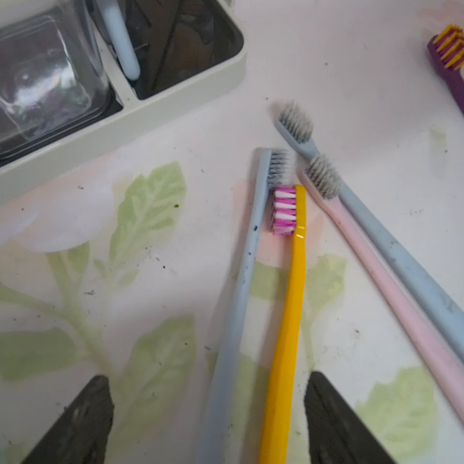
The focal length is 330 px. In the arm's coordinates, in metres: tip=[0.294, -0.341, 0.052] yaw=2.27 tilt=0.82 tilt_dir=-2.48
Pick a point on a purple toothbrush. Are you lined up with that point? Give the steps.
Purple toothbrush: at (451, 51)
Spot straight below the gripper: (207, 377)
Gap right in the picture ≈ 0.139 m
Gap up in the picture ≈ 0.156 m
Picture right, in the arm's axes = (cos(yaw), sin(yaw)) = (cos(2.27), sin(2.27)) = (-0.644, 0.765)
Picture up, in the arm's axes = (-sin(yaw), cos(yaw)) = (-0.765, -0.644)
Move = gap right × picture right + gap up × picture up = 0.139 × (-0.644, 0.765) + 0.156 × (-0.765, -0.644) = (-0.209, 0.006) m
Goal = tip + move = (0.294, -0.341) + (-0.209, 0.006) = (0.085, -0.335) m
Distance to move = √((-0.209)² + 0.006²) = 0.209 m
Lined up (within 0.02 m)? 0.209 ≥ 0.02, so no
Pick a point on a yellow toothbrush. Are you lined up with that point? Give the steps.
Yellow toothbrush: at (290, 196)
Spot straight below the gripper: (207, 377)
Gap right in the picture ≈ 0.039 m
Gap up in the picture ≈ 0.073 m
Picture right, in the arm's axes = (cos(yaw), sin(yaw)) = (cos(2.27), sin(2.27)) = (-0.644, 0.765)
Picture up, in the arm's axes = (-sin(yaw), cos(yaw)) = (-0.765, -0.644)
Move = gap right × picture right + gap up × picture up = 0.039 × (-0.644, 0.765) + 0.073 × (-0.765, -0.644) = (-0.081, -0.017) m
Goal = tip + move = (0.294, -0.341) + (-0.081, -0.017) = (0.213, -0.358) m
Distance to move = √((-0.081)² + (-0.017)²) = 0.083 m
Lined up (within 0.02 m)? 0.083 ≥ 0.02, so no
